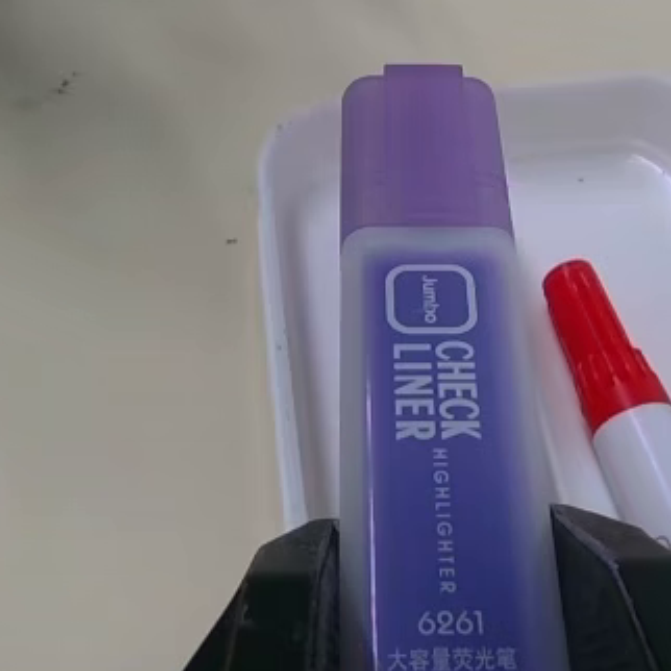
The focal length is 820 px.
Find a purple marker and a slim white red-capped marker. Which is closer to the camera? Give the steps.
Purple marker: pixel (446, 547), depth ~ 9.0 cm
Slim white red-capped marker: pixel (655, 476), depth ~ 12.8 cm
Comparison: 9.0 < 12.8
Closer to the camera: purple marker
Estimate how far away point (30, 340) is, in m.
0.15
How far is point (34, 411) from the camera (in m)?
0.14
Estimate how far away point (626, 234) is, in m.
0.16
